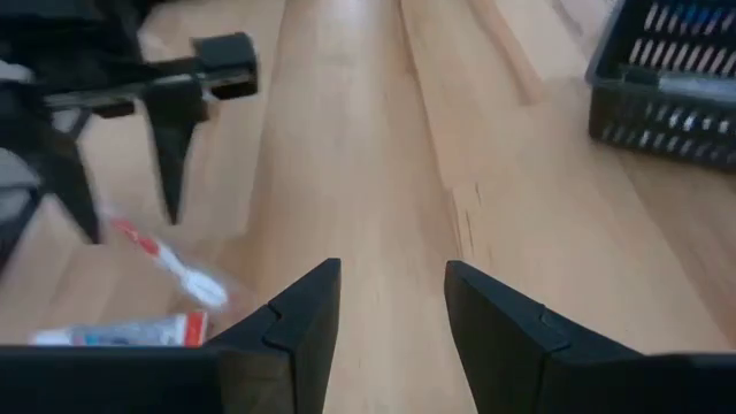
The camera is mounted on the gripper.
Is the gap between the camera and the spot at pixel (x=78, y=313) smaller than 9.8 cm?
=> No
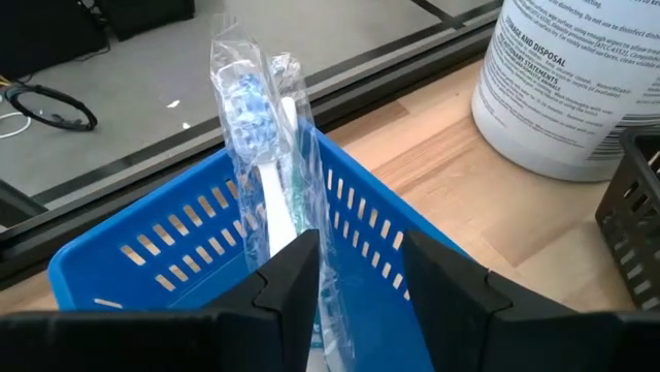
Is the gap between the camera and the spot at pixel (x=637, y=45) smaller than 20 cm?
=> Yes
